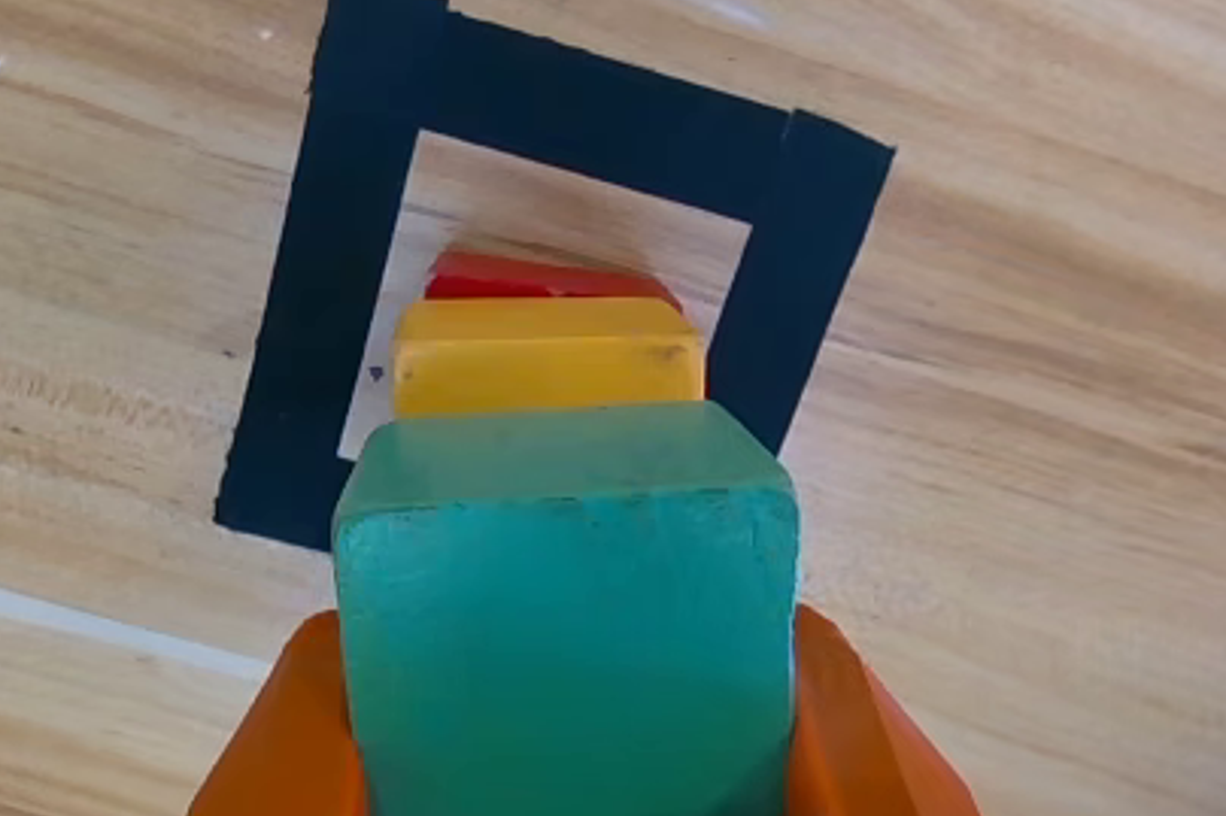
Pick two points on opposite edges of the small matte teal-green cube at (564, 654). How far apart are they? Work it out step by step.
Physical size ≈ 4.2 cm
Endpoints: (346, 665), (791, 644)
Size in the image = √((791 − 346)² + (665 − 644)²) = 445 px
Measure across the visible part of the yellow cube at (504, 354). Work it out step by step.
Physical size ≈ 3.8 cm
Endpoints: (395, 360), (698, 344)
Size in the image = √((698 − 395)² + (360 − 344)²) = 303 px
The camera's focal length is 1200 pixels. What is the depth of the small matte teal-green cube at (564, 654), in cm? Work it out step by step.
Depth = focal length × physical size / size in the image = 1200 × 4.2 / 445 = 11.3 cm
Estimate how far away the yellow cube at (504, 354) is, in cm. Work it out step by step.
Depth = focal length × physical size / size in the image = 1200 × 3.8 / 303 = 15.0 cm
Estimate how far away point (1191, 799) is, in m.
0.25
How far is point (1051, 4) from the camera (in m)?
0.20
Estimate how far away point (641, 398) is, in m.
0.15
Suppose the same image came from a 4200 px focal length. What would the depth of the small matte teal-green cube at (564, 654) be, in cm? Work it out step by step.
Depth = focal length × physical size / size in the image = 4200 × 4.2 / 445 = 39.6 cm
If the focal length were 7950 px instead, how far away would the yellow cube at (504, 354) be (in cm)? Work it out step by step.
Depth = focal length × physical size / size in the image = 7950 × 3.8 / 303 = 99.7 cm
